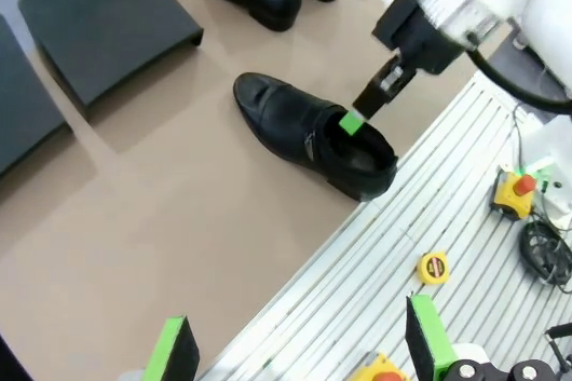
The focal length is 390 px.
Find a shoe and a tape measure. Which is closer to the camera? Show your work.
Shoe: pixel (296, 124), depth ≈ 52.9 cm
Tape measure: pixel (433, 268), depth ≈ 69.0 cm
Depths: 52.9 < 69.0
Closer: shoe
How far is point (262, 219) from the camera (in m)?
0.533
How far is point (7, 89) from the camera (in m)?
0.430
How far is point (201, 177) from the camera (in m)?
0.537
